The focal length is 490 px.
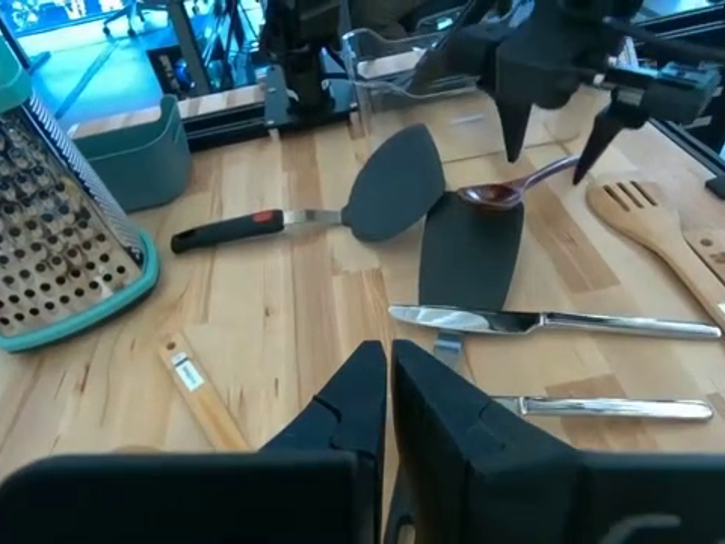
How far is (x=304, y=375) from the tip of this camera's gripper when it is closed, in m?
0.26

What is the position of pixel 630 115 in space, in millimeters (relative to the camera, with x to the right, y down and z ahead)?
(182, -106, 337)

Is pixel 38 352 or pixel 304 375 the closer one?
pixel 304 375

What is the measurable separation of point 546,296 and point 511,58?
0.575 feet

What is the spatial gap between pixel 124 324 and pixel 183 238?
0.349 ft

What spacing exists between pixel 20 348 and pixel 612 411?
1.489ft

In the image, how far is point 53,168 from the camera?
0.36m

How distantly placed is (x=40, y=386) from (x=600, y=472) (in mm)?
461

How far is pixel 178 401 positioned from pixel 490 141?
1.375ft

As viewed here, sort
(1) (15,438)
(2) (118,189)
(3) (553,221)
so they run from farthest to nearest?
(2) (118,189) > (3) (553,221) > (1) (15,438)

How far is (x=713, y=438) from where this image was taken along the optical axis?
0.937 ft

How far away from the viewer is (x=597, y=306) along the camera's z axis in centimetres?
36.8

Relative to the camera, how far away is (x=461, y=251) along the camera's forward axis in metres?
0.39

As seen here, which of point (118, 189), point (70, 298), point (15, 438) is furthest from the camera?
point (118, 189)

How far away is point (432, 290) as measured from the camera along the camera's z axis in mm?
386

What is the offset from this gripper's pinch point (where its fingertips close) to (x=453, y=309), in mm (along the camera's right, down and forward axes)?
(62, 8, 260)

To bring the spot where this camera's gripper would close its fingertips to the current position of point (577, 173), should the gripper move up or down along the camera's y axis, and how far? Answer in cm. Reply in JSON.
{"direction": "up", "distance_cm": 10.0}

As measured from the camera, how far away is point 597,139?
14.50 inches

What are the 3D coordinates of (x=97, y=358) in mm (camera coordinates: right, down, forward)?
(-225, 73, 404)

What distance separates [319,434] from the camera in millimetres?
64

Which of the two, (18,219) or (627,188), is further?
(627,188)

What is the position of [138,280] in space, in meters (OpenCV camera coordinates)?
(-0.203, 0.007, 0.434)

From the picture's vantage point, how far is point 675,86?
0.31 metres

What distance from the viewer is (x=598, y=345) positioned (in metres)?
0.34

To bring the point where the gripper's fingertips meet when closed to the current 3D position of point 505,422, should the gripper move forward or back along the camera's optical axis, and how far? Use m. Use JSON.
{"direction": "back", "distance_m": 0.042}

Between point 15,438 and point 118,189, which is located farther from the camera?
point 118,189

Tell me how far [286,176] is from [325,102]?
0.14m
